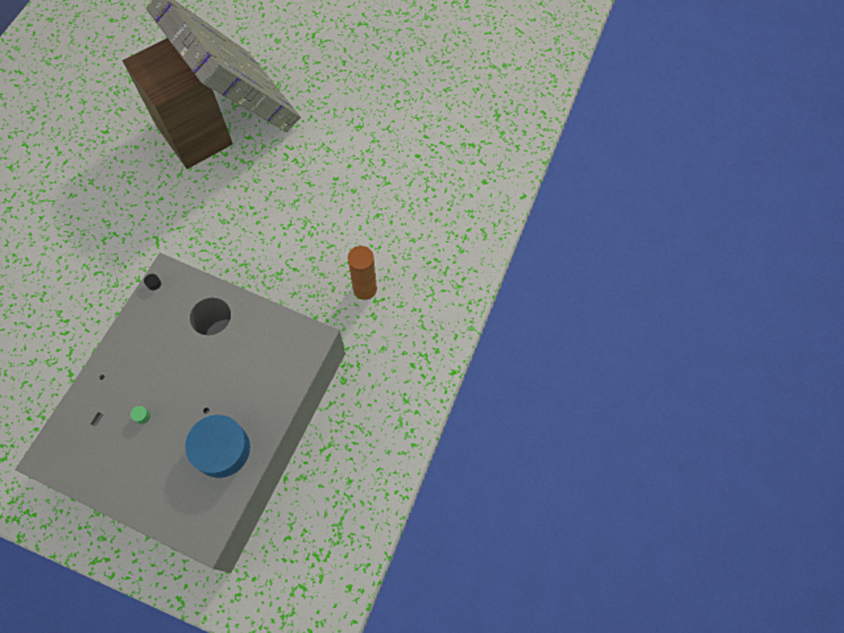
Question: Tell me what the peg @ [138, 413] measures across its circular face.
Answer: 12 mm

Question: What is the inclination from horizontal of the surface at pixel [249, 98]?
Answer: 90°

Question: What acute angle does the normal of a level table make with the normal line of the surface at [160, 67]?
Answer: 0°

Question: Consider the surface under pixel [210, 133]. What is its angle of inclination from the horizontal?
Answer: 90°

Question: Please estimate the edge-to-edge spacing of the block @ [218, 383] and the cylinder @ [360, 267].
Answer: 54 mm

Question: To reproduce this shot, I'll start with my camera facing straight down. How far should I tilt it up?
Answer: 23°

